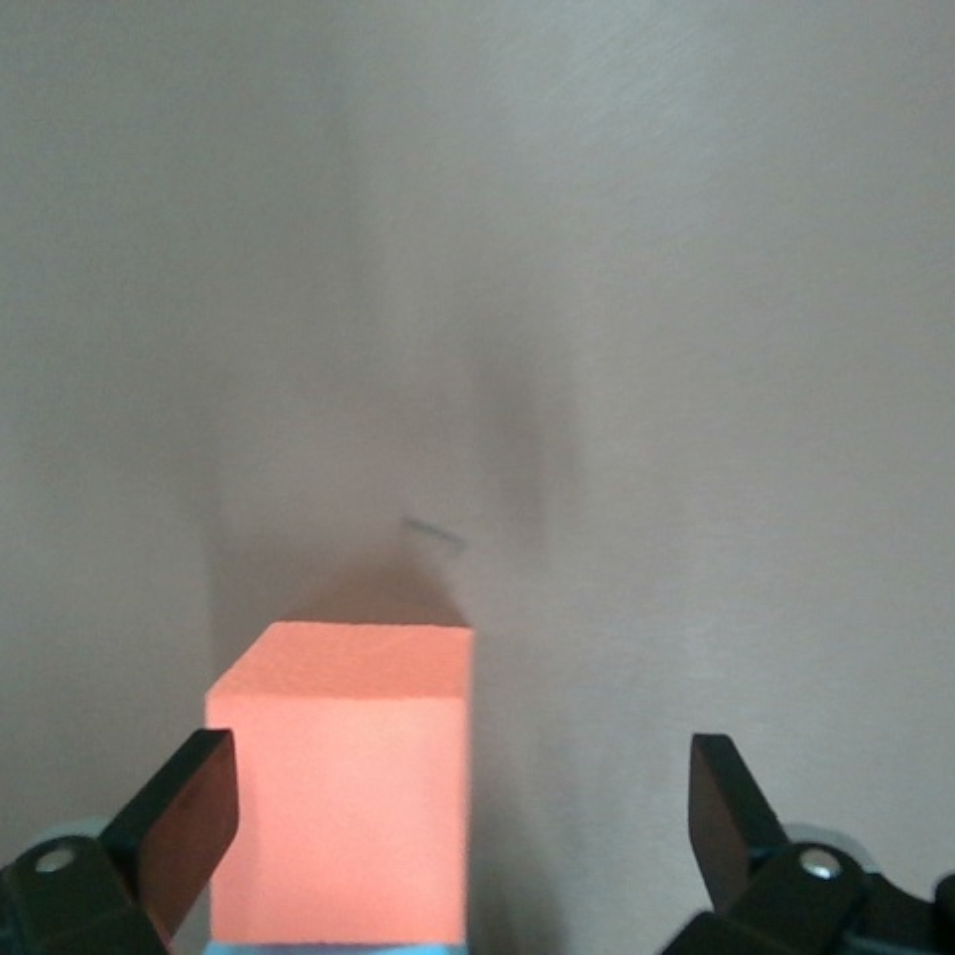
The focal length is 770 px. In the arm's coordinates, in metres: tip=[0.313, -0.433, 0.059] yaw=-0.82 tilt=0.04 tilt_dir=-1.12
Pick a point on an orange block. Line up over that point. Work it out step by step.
Orange block: pixel (349, 715)
Going straight down, the gripper lands at: (464, 750)
Offset right in the image: about -0.026 m
Offset up in the image: about 0.010 m
Image right, in the arm's axes = (cos(yaw), sin(yaw)) = (cos(-0.82), sin(-0.82)) = (0.682, -0.731)
Image up, in the arm's axes = (-sin(yaw), cos(yaw)) = (0.731, 0.682)
Move = offset right * image right + offset up * image up = -0.026 * (0.682, -0.731) + 0.010 * (0.731, 0.682) = (-0.010, 0.026) m
New position = tip + move = (0.313, -0.433) + (-0.010, 0.026) = (0.303, -0.407) m
Distance to move = sqrt((-0.010)^2 + 0.026^2) = 0.028 m
Lined up before moving (within 0.02 m)? 0.028 >= 0.02, so no
